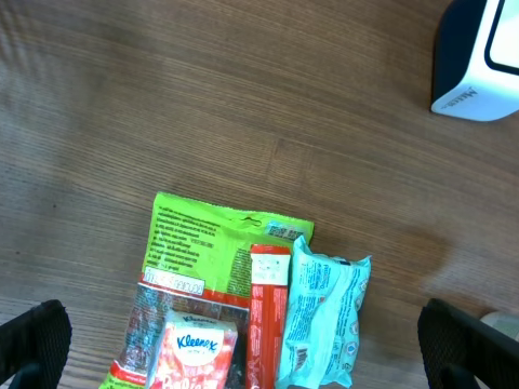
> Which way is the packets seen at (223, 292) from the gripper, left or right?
left
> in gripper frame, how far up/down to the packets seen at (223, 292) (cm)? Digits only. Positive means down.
12
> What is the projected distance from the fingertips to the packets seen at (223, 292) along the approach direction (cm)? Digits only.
15
